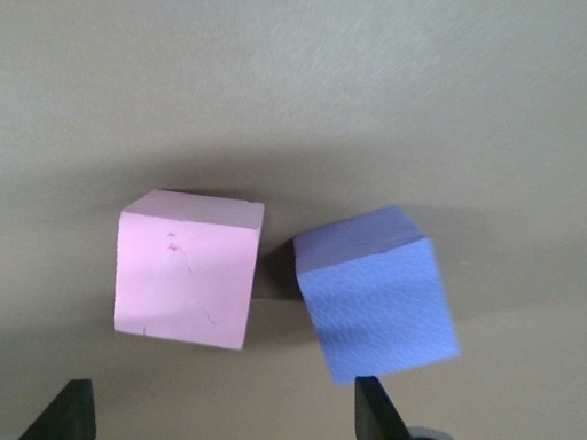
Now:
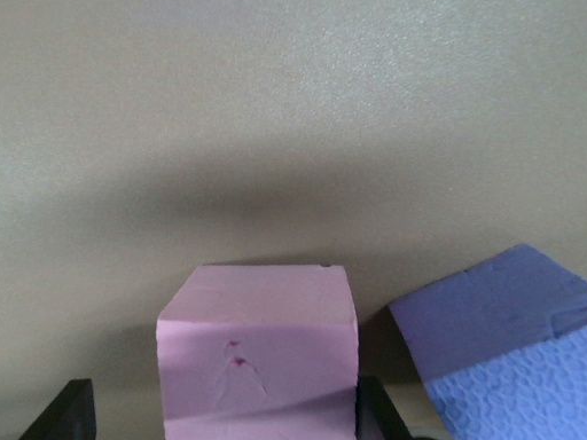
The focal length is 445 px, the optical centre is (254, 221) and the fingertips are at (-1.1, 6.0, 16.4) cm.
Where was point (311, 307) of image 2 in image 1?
[232, 218]
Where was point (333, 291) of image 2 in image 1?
[250, 213]
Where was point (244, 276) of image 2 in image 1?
[189, 199]
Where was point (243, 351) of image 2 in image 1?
[178, 240]
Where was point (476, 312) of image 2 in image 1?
[344, 240]
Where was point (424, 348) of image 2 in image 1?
[304, 259]
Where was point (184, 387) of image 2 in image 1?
[133, 262]
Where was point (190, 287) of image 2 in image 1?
[148, 199]
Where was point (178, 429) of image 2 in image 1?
[125, 292]
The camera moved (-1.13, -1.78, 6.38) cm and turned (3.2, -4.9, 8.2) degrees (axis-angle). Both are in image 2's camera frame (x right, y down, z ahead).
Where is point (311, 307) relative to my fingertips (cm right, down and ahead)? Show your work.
In image 1: (232, 218)
Lens distortion: small
With the camera's turn undone = (232, 218) rotated by (-3.2, 4.9, -8.2) degrees = (272, 243)
Shift in y = 243 - 307 = -64 px
Pixels from centre = 243 - 221 = 22 px
Depth = (focal length * move down - pixels from centre * move ahead) / shift = (445 * (-1.78) - 22 * 6.38) / (-64) = (-792.1 - 140.36) / (-64) = -932.46 / (-64) = 14.6 cm
Right of the camera = (x - centre x) * depth / focal length = (311 - 254) * 14.6 / 445 = 1.9 cm
Down from the camera = (y - centre y) * depth / focal length = (307 - 221) * 14.6 / 445 = 2.8 cm
From the fingertips = (right, down, depth) - fingertips = (1.9, 2.8, 14.6) - (-1.1, 6.0, 16.4) = (3.0, -3.2, -1.8) cm
Would the fingertips close on that exact spot? no
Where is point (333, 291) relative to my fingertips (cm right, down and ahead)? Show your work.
In image 1: (250, 213)
Lens distortion: small
With the camera's turn undone = (250, 213) rotated by (-3.2, 4.9, -8.2) degrees = (289, 236)
Shift in y = 236 - 291 = -55 px
Pixels from centre = 236 - 221 = 15 px
Depth = (focal length * move down - pixels from centre * move ahead) / shift = (445 * (-1.78) - 15 * 6.38) / (-55) = (-792.1 - 95.7) / (-55) = -887.8 / (-55) = 16.1 cm
Right of the camera = (x - centre x) * depth / focal length = (333 - 254) * 16.1 / 445 = 2.9 cm
Down from the camera = (y - centre y) * depth / focal length = (291 - 221) * 16.1 / 445 = 2.5 cm
From the fingertips = (right, down, depth) - fingertips = (2.9, 2.5, 16.1) - (-1.1, 6.0, 16.4) = (4.0, -3.5, -0.3) cm
Would the fingertips close on that exact spot? no
